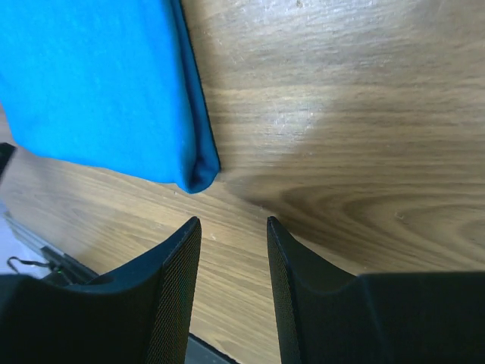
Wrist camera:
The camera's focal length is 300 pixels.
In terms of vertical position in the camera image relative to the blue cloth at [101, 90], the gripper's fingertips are further down.
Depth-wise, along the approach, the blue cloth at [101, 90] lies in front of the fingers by 6 centimetres.
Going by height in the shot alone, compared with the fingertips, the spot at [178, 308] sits lower.
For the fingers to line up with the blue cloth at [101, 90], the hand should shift 7 centimetres to the left.
